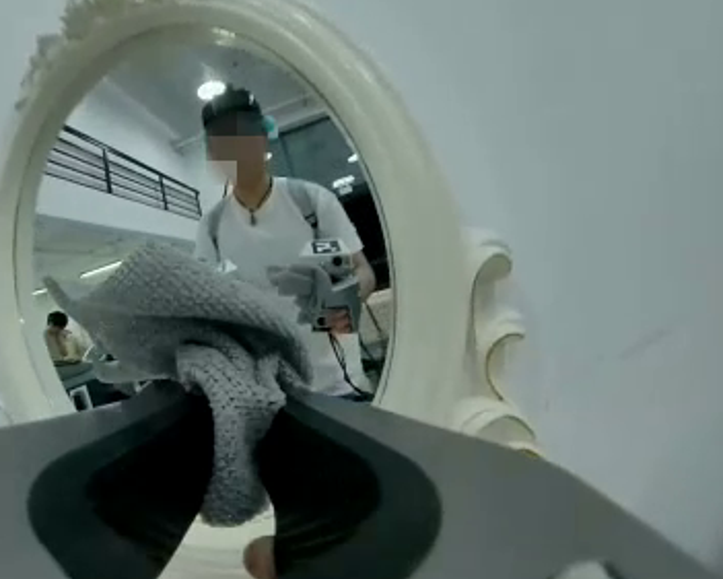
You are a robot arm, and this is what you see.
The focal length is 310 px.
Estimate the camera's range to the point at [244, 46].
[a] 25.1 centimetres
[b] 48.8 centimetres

a

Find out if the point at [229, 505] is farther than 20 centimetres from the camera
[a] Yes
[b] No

b

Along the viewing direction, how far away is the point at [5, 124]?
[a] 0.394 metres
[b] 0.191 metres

b

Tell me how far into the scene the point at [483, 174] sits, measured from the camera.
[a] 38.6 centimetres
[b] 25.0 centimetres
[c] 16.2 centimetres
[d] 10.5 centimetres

b

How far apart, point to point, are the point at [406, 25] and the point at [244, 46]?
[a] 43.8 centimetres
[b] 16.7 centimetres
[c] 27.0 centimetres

b

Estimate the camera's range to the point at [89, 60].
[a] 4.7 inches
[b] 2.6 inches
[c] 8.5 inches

c

